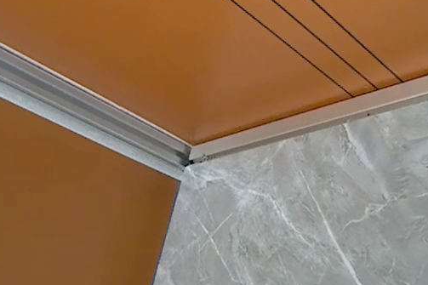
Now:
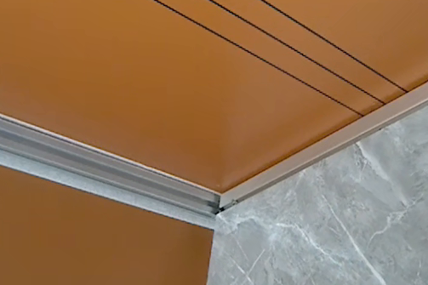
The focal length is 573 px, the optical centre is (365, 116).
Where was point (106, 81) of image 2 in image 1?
[92, 15]
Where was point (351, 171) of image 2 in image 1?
[334, 152]
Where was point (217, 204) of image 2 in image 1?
[187, 156]
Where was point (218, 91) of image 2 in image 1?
[208, 46]
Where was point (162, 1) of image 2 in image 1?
out of view
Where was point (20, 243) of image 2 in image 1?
out of view
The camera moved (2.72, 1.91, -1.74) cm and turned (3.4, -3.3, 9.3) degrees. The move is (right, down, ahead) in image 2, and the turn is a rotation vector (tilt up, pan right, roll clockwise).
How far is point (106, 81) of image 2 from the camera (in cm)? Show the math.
In image 1: (92, 15)
Lens distortion: small, but non-square pixels can throw off triangulation
Depth ≈ 65.1 cm
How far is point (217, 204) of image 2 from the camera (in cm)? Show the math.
In image 1: (187, 156)
Lens distortion: small, but non-square pixels can throw off triangulation
Depth ≈ 90.1 cm
